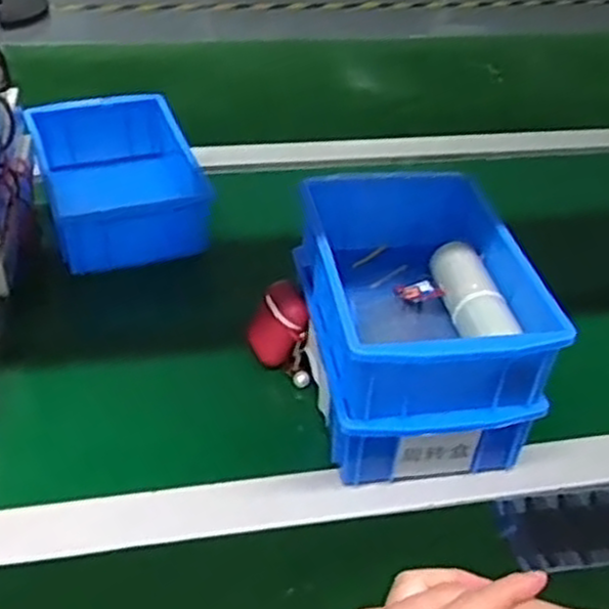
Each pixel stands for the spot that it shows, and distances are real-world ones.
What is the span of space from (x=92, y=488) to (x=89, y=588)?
0.264 metres

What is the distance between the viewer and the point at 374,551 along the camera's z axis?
0.504 metres

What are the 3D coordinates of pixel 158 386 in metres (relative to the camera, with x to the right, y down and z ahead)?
(-0.123, 0.069, 0.685)

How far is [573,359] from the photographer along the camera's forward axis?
977 mm

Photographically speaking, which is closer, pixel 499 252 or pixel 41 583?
pixel 41 583

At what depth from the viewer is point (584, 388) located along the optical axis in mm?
1022

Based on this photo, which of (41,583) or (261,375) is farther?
(261,375)

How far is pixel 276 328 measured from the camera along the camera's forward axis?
61.5cm

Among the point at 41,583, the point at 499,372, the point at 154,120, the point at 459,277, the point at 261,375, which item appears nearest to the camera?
the point at 41,583

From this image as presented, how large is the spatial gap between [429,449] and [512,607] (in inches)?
6.10

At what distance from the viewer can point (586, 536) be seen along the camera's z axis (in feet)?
1.682

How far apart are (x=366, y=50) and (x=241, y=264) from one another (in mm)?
520

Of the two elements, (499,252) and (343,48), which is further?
(343,48)

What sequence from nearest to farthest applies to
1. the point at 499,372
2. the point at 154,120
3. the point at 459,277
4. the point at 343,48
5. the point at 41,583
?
the point at 41,583, the point at 499,372, the point at 459,277, the point at 154,120, the point at 343,48

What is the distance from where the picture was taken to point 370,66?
1201 mm

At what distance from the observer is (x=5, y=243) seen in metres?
0.629

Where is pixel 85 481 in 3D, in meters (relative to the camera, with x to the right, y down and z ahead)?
(-0.190, 0.154, 0.705)

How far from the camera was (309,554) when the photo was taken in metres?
0.490

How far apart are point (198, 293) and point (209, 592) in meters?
0.422

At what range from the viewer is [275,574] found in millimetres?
474

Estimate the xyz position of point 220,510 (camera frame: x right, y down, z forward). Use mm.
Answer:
(-53, 131, 515)

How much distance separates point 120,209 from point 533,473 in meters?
0.394

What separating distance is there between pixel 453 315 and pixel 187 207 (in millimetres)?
273
